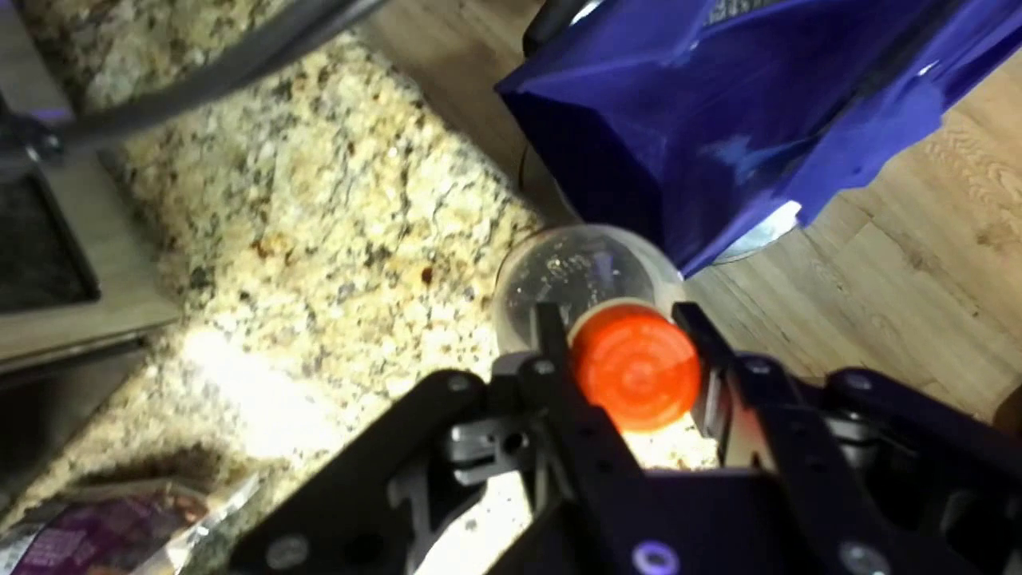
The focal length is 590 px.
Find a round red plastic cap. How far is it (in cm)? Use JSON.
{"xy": [638, 368], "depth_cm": 14.1}
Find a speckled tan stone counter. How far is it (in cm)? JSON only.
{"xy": [383, 192], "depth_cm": 35.1}
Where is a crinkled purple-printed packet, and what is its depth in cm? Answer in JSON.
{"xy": [120, 527], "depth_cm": 29.8}
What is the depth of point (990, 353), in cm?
124.8
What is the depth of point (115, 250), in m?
0.294
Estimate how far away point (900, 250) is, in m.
1.233
